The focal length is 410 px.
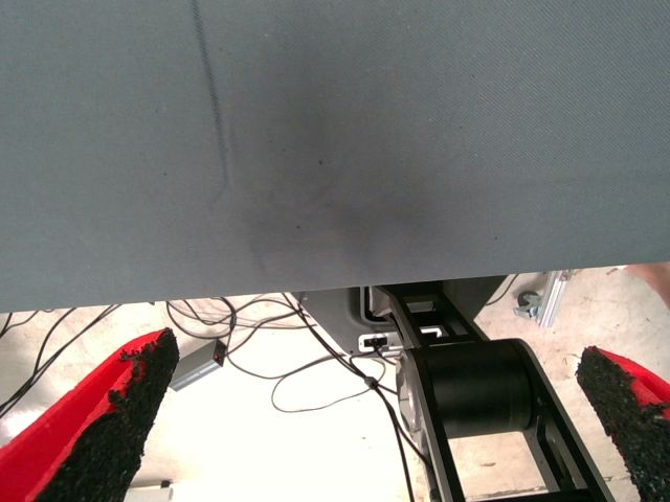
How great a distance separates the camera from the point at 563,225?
0.233 metres

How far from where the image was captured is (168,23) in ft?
0.531

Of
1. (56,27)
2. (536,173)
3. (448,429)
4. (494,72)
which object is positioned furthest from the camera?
(448,429)

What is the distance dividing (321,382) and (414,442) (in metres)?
1.008

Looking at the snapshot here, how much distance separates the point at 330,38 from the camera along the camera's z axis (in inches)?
6.74

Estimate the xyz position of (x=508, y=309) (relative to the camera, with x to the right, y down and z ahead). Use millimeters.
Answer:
(564, 183, 1378)

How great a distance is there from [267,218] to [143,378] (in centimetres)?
14.1

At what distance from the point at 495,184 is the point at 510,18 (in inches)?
3.05

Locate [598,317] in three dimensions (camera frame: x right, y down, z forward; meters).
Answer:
(0.911, 0.222, 1.435)

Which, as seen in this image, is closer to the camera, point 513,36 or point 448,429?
point 513,36

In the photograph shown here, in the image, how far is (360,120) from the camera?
0.191 metres

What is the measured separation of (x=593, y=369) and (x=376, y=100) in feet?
0.466

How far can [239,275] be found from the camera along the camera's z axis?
22.8 centimetres

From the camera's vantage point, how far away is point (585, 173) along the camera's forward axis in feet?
0.711

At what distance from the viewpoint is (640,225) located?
0.238 metres

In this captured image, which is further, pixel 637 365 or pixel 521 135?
pixel 521 135

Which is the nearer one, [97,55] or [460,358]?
[97,55]

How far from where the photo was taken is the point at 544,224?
9.10 inches

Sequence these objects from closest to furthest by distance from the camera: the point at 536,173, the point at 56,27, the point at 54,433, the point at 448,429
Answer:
the point at 54,433 → the point at 56,27 → the point at 536,173 → the point at 448,429

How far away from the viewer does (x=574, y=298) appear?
54.28 inches

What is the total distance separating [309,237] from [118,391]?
0.510 ft

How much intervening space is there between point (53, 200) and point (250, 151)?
0.324 feet

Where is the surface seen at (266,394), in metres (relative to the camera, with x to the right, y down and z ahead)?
(-0.283, 0.523, 1.519)
